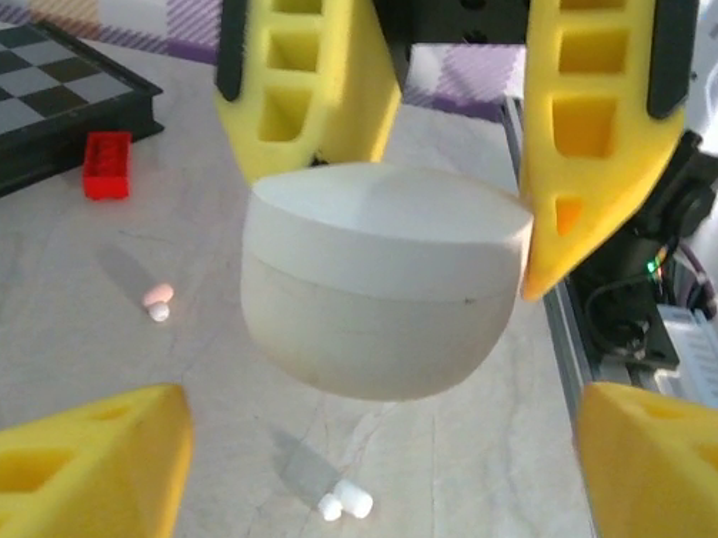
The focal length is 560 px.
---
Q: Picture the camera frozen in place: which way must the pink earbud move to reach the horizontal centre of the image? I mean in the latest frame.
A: right
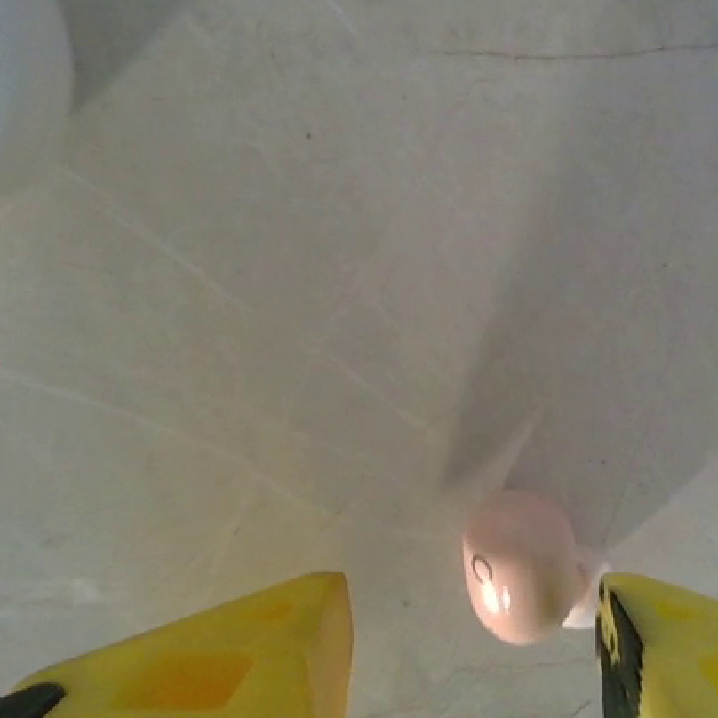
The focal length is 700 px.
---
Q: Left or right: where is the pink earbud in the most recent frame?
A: right
